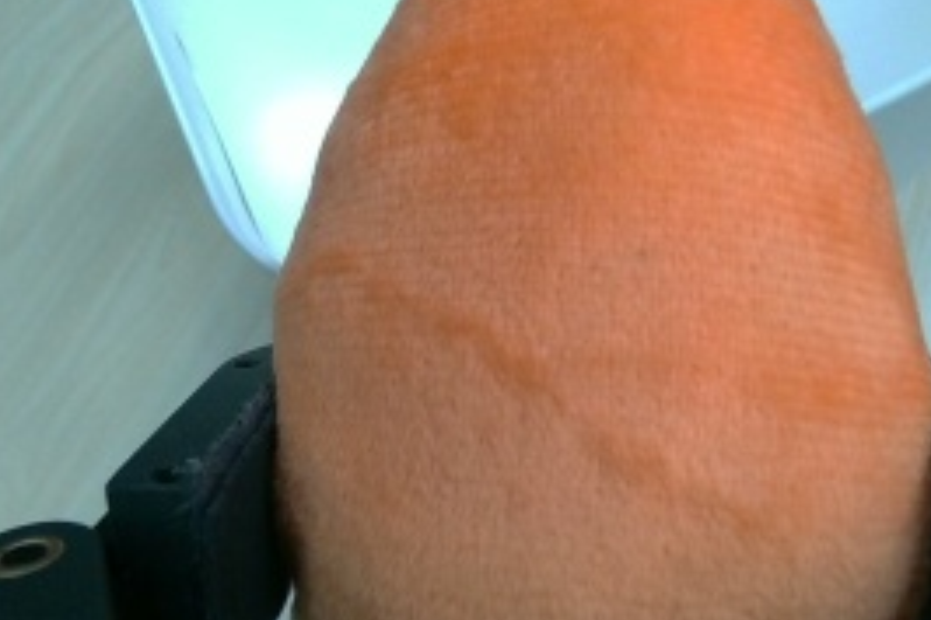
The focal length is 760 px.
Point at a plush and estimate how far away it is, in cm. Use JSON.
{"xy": [610, 376], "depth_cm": 6.4}
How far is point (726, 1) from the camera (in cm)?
7.1
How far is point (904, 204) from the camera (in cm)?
32.9
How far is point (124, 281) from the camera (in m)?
0.320
